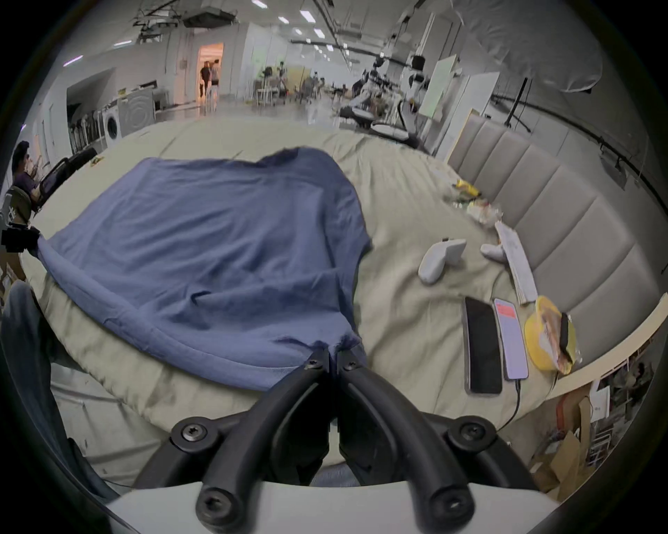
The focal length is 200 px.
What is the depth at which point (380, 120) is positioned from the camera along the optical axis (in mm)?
3213

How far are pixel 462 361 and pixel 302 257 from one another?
0.863 feet

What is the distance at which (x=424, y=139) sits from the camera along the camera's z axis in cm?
321.3

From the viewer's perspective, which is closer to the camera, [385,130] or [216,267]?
[216,267]

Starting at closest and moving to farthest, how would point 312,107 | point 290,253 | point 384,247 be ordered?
point 290,253
point 384,247
point 312,107

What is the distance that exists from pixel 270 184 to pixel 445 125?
11.880 feet

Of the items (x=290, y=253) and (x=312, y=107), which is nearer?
(x=290, y=253)

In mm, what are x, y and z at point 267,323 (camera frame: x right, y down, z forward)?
(-69, 58, 191)

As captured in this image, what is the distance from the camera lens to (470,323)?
247 mm

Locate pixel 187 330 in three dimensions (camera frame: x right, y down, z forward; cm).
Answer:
(-15.4, 6.6, 16.2)

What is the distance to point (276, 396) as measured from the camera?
0.062 m

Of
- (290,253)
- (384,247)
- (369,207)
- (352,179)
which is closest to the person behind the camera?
(290,253)

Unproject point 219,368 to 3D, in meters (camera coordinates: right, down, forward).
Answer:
(-0.105, 0.092, 0.144)

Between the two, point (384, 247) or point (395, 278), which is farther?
point (384, 247)

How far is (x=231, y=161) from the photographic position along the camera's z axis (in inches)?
14.85

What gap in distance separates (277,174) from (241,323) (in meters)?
0.329

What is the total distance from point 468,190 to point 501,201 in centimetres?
13.5

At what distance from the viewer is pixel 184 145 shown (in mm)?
443

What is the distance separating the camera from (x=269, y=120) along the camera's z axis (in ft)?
2.452

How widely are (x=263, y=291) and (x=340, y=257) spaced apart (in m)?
0.121

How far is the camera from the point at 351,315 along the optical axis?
8.77 inches

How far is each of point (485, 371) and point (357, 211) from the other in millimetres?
340

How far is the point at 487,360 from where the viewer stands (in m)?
0.210
